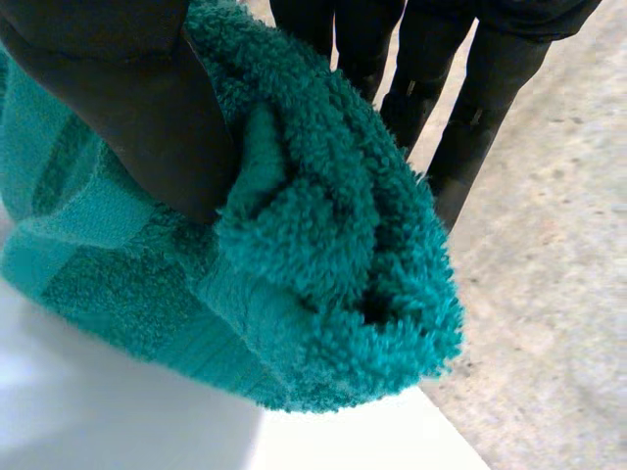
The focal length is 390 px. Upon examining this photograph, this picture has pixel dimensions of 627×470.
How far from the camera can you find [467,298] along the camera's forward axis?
53.5cm
